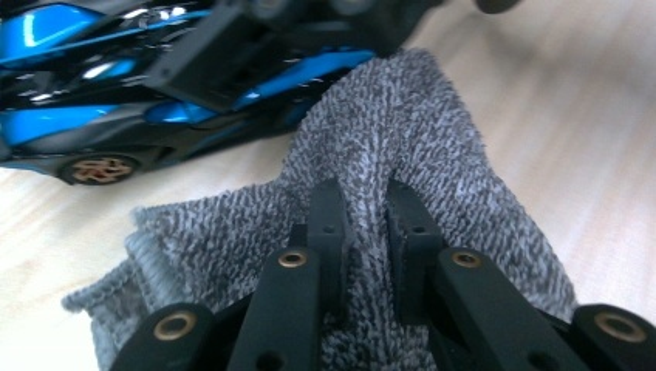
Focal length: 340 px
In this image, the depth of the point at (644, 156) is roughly 5.8 inches.
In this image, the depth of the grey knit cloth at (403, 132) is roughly 3.6 inches.
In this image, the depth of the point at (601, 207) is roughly 5.4 inches.
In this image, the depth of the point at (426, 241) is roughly 2.7 inches.
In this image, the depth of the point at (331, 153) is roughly 3.6 inches.
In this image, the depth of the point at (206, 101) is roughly 3.8 inches.
